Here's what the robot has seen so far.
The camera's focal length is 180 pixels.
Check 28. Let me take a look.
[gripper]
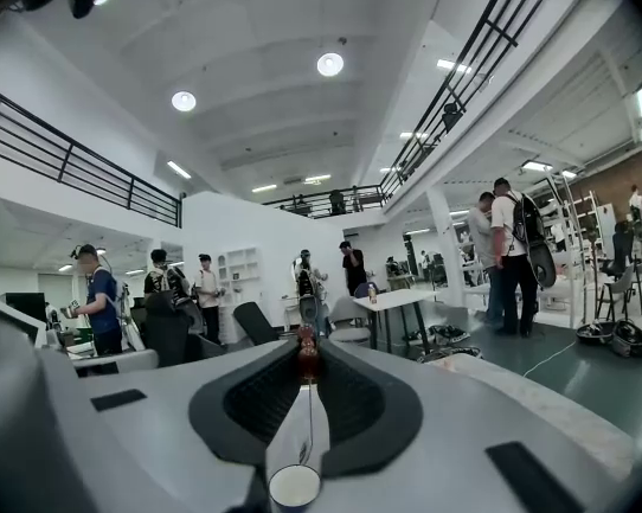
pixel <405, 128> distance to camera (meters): 4.82
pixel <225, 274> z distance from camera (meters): 3.48
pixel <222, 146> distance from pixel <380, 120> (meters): 5.17
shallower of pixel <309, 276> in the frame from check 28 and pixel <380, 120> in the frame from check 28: pixel <309, 276> in the frame from check 28
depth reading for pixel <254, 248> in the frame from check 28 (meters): 3.58
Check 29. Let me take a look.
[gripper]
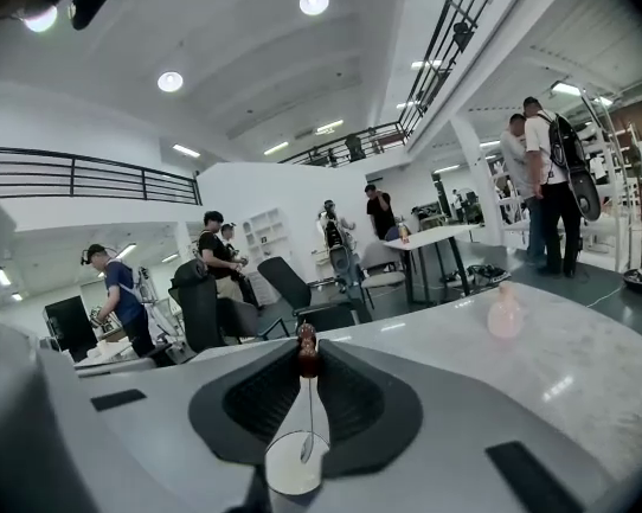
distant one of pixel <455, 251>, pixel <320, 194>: pixel <320, 194>
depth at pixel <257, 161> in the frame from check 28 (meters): 6.24
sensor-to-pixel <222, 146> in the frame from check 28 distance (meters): 5.11
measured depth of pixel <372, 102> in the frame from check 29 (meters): 5.11
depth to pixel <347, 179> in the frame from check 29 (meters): 3.37
